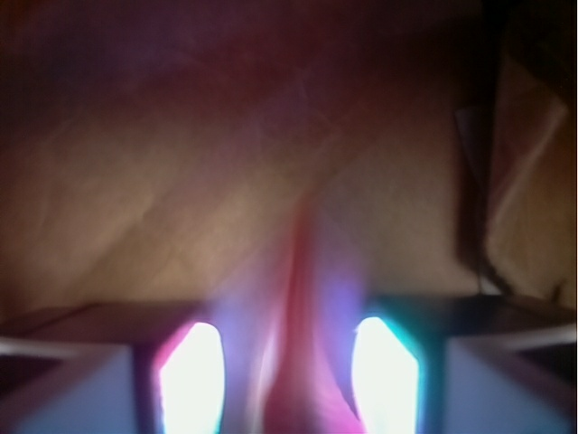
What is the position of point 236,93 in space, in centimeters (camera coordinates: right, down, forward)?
(-1.0, -3.2, 7.4)

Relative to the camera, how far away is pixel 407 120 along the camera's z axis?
75 mm

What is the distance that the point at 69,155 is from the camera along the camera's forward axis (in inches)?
2.83

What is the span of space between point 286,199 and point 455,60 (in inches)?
2.29

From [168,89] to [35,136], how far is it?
0.036 meters

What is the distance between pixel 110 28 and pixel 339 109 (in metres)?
0.062

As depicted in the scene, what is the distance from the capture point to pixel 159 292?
74 millimetres

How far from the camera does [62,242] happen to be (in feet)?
0.236

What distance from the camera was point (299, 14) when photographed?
72 millimetres

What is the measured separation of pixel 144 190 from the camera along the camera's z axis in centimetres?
7.3

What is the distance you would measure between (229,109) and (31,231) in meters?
0.059

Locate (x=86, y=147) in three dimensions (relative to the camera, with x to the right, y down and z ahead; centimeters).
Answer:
(-4.7, -1.8, 7.2)

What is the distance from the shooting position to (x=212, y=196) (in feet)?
0.246

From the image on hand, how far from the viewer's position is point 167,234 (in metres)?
0.074

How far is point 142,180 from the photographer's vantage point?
0.241 feet

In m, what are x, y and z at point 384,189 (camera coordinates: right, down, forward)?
(0.028, -0.008, 0.076)

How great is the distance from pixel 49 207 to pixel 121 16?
5.2cm
